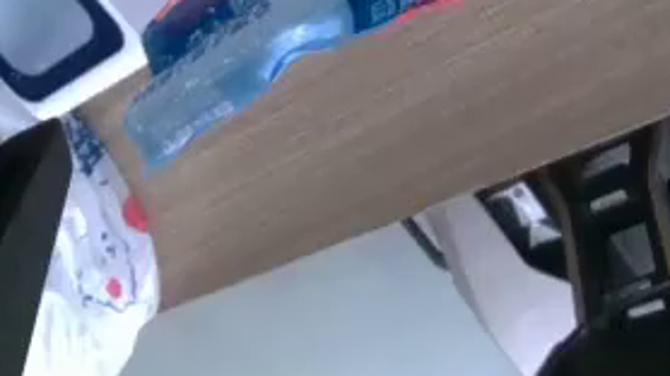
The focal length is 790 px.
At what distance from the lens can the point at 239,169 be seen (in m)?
0.425

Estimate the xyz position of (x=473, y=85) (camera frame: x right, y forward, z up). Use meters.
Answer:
(0.060, 0.348, 0.045)

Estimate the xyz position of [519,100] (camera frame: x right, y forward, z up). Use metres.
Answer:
(0.079, 0.344, 0.038)

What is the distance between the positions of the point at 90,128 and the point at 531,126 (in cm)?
24.7

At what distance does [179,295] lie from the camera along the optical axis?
1.637 feet

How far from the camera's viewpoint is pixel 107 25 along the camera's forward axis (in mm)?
348

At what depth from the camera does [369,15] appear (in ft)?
0.604

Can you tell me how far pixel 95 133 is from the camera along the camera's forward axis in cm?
44.8

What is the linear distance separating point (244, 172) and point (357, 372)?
1.168m

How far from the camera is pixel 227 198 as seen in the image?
44.0cm

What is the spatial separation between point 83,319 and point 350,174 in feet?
0.630

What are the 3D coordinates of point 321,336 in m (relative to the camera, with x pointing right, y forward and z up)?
(-0.027, 1.517, -0.285)

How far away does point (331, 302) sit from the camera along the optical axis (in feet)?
4.801

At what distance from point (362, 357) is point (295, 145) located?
115.9 centimetres

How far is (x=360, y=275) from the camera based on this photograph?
4.615 feet

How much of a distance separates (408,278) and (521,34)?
106.4 cm

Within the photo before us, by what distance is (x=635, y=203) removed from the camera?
909 mm

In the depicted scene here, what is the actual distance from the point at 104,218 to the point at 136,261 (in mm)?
38
